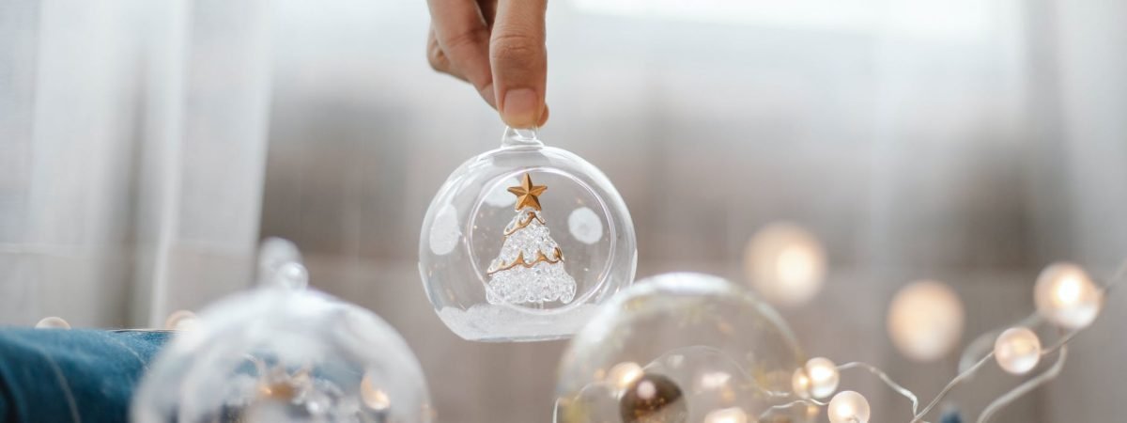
> Which is at less depth: the glass dome ornament at <525, 243> or the spot at <62, 185>?
Going with the glass dome ornament at <525, 243>.
> How much distance separates the camera from the white christmas tree figurine at <529, 258>?
Depth: 48.8 cm.
> what is distance of the spot at <84, 84> to the camera
The depth is 72.8 cm.
> distance from camera to the spot at <50, 74>?
Roughly 71.6 cm.
> What's the z-distance of the spot at <21, 262> from the camera?
I'd estimate 69.8 cm.
